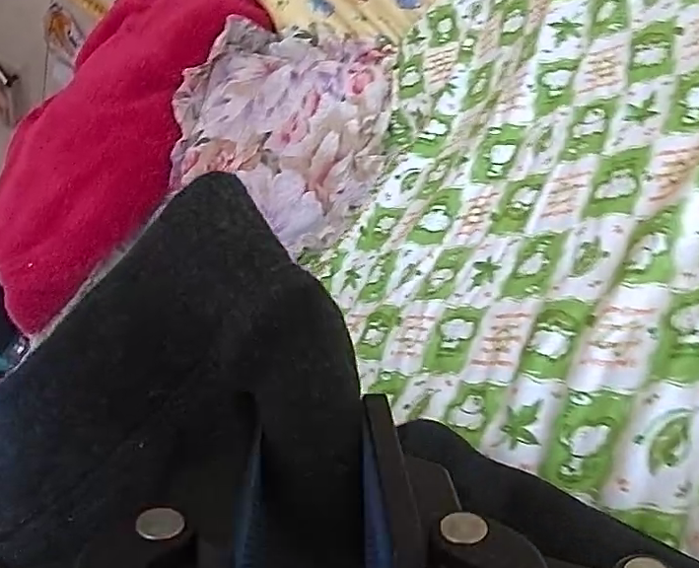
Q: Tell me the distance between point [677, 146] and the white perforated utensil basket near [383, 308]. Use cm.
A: white perforated utensil basket not visible
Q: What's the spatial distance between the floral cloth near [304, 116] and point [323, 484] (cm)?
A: 57.1
